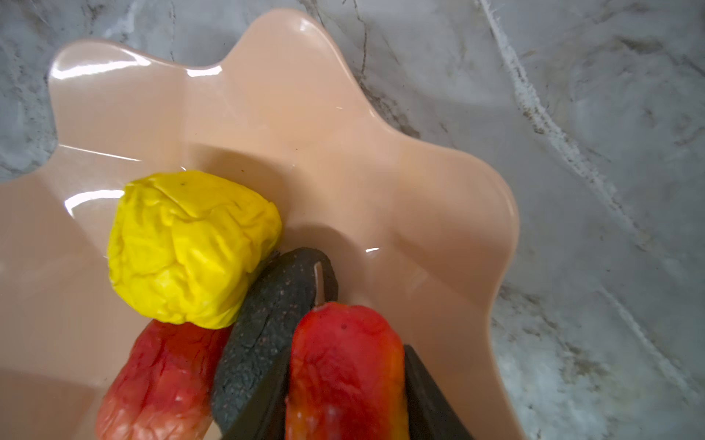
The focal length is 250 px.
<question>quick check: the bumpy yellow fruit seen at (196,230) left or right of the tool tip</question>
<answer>Confirmed: left.</answer>
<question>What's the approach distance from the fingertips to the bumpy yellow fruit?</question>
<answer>Still 0.8in.</answer>
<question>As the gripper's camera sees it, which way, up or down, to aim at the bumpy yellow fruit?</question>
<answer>Go up to aim at the bumpy yellow fruit.</answer>
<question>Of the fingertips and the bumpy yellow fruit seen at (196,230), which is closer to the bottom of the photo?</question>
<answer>The fingertips are closer to the bottom edge than the bumpy yellow fruit seen at (196,230).</answer>
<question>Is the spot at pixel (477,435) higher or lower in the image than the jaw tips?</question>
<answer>In the image, the spot at pixel (477,435) appears lower than the jaw tips.</answer>
